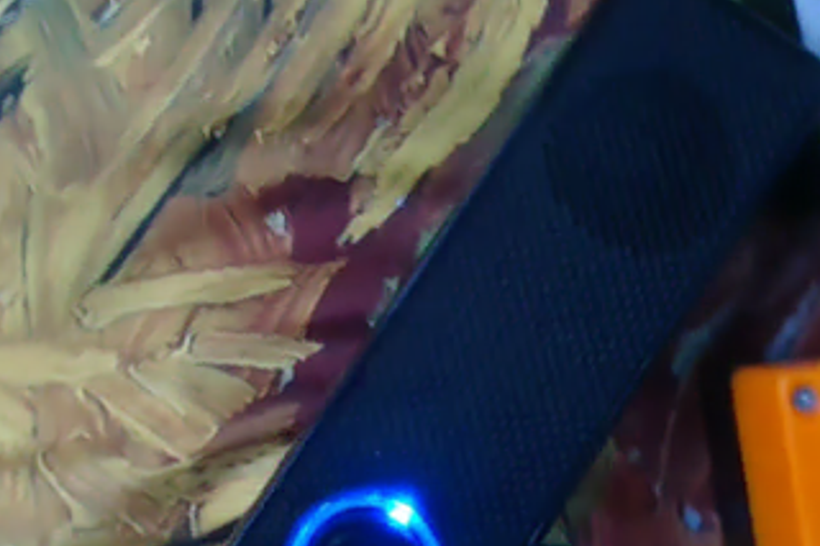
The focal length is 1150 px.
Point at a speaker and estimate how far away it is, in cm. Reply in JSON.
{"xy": [439, 462], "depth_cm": 26.6}
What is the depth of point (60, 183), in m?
0.318
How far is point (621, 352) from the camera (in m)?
0.270
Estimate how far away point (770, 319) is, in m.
0.327
